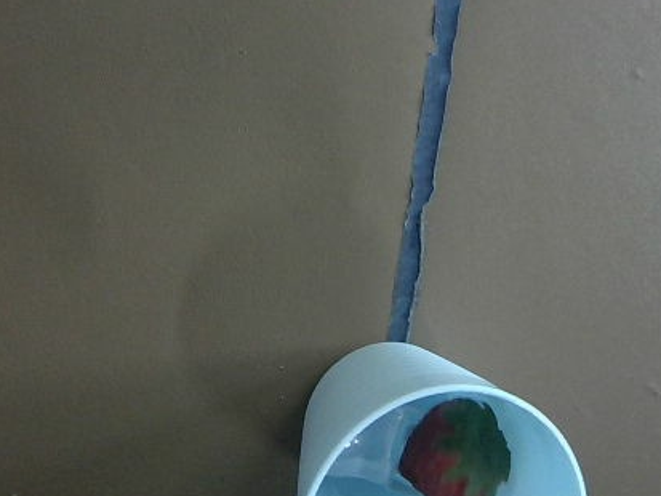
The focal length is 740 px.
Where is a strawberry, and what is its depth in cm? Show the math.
Location: (455, 458)
Edges: (426, 495), (494, 416)
Apparent size = sqrt((494 - 426)**2 + (495 - 416)**2) = 104 px
Real size ~ 3.5 cm
Distance = focal length * real size / apparent size = 740 * 3.5 / 104 = 24.9 cm
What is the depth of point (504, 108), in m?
0.276
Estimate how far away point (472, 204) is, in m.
0.275
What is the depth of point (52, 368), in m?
0.241
